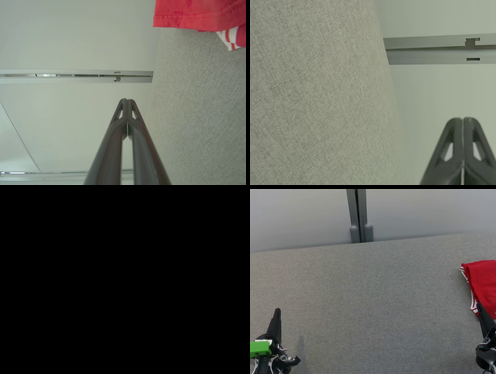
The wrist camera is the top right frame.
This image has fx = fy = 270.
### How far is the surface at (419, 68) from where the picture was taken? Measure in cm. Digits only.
74.5

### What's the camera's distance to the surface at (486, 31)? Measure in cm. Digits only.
62.0

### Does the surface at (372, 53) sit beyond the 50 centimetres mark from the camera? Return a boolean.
False

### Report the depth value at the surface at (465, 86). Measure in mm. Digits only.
721

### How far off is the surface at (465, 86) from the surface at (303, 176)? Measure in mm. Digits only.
588

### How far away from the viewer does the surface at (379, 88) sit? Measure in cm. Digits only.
37.5

